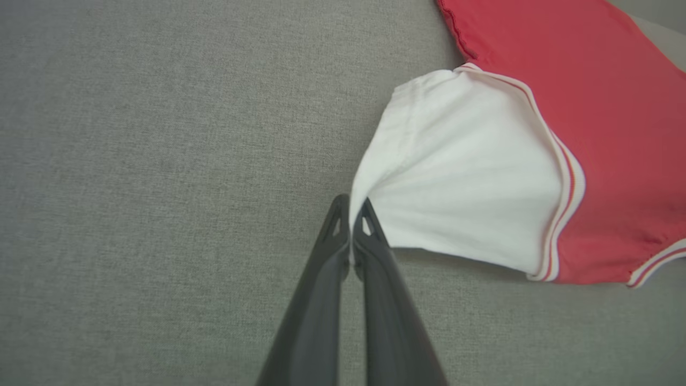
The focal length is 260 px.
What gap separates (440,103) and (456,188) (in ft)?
0.19

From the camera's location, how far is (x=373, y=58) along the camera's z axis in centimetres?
20.7

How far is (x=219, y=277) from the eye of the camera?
146 mm

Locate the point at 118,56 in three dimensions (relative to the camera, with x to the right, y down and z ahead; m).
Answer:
(-0.158, -0.091, 0.179)

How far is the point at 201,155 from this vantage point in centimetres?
16.3

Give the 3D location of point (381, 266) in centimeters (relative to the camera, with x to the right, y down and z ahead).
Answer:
(1.1, 2.2, 7.1)

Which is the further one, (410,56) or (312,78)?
(410,56)

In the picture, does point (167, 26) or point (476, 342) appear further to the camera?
point (167, 26)

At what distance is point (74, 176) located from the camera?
5.85 inches

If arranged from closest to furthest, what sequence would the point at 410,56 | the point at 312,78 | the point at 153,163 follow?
the point at 153,163 < the point at 312,78 < the point at 410,56

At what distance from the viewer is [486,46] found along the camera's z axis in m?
0.23

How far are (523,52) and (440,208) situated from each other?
7.94 inches

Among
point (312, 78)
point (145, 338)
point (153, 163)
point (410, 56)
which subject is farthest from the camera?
point (410, 56)

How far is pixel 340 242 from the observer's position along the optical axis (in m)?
0.08

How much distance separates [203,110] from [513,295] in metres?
0.24

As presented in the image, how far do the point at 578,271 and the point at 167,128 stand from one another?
289 mm

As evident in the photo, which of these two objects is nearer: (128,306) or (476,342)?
(128,306)

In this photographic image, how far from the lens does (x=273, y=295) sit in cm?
14.8

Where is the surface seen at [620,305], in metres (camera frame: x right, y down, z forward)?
(0.201, 0.087, 0.176)

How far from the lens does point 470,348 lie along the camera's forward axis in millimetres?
157

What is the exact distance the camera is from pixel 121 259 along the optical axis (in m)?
0.14

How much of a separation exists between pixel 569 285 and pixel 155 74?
1.056 feet

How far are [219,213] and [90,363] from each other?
101mm
